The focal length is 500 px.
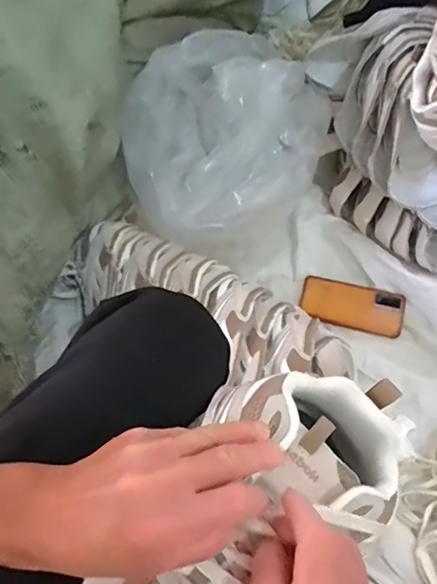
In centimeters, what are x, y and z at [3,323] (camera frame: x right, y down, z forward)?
(-24.1, 3.6, 56.4)

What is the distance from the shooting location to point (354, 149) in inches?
31.64

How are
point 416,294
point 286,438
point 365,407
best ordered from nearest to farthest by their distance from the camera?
point 286,438 → point 365,407 → point 416,294

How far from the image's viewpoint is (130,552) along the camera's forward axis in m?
0.233

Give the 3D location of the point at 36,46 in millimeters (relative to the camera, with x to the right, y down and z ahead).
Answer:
(-190, -256, 535)

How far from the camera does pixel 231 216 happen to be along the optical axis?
0.713 m

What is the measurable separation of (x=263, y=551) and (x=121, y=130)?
63.2cm

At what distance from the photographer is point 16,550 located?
0.244 meters

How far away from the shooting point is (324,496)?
0.294 m

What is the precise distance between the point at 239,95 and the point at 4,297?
43.0 centimetres

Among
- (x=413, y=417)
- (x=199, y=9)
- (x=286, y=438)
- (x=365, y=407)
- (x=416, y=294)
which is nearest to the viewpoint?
(x=286, y=438)

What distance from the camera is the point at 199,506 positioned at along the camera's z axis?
0.769 ft

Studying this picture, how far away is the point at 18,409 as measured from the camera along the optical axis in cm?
33.5

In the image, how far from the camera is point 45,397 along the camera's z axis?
34.1cm

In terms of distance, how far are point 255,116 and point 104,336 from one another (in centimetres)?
43.7

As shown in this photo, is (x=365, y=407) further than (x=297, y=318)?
No

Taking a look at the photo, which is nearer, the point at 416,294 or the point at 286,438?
the point at 286,438

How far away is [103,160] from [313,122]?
340 millimetres

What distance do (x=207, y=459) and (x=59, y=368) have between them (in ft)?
0.504

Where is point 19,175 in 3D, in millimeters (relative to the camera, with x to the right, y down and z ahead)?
(-226, -132, 577)

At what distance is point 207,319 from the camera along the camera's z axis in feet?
1.273

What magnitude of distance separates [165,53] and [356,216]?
404 mm

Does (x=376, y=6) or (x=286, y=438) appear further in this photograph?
(x=376, y=6)
